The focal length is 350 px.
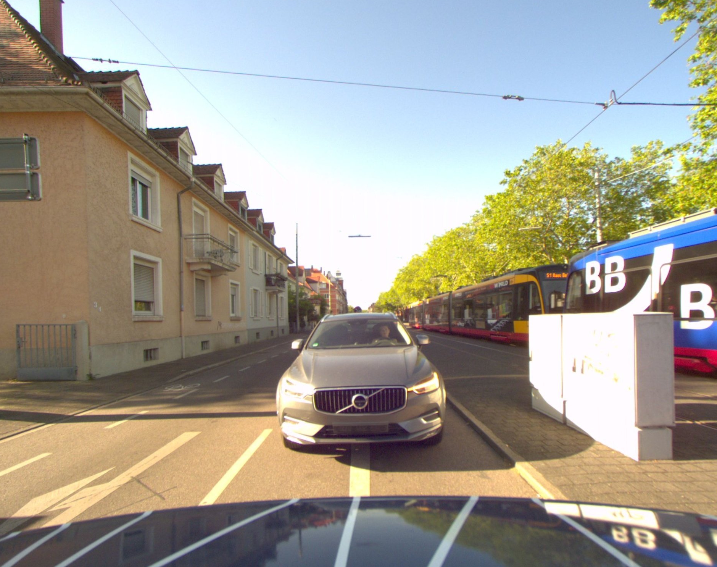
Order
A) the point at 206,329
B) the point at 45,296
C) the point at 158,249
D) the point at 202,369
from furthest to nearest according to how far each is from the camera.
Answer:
the point at 206,329 > the point at 158,249 > the point at 202,369 > the point at 45,296

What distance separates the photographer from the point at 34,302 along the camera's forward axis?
9.20 m

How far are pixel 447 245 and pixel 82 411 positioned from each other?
4564 centimetres

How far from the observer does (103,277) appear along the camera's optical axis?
9.94 m

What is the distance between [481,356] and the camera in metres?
12.8

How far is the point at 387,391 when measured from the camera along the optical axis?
135 inches

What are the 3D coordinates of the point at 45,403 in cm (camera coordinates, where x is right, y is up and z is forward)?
(-660, -254, 706)

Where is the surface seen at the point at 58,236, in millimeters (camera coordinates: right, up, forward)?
(-7950, 1189, 9367)

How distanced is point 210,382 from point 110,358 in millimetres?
2961

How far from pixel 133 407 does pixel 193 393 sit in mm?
1382

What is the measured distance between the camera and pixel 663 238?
7876mm

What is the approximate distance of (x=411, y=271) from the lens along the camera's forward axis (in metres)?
78.3

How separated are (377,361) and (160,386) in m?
7.53

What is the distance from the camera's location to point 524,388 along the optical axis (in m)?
7.11

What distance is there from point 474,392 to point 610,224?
89.8 ft

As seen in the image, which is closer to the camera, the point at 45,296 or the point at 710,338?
the point at 710,338

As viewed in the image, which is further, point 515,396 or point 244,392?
point 244,392

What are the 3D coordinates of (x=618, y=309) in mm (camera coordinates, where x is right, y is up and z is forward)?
(6745, -698, 9017)

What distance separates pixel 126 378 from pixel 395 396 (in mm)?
9831

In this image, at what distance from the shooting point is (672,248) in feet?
25.0

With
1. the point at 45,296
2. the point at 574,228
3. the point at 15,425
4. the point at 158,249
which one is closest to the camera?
the point at 15,425

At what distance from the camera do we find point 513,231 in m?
28.2

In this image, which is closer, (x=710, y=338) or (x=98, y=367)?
(x=710, y=338)
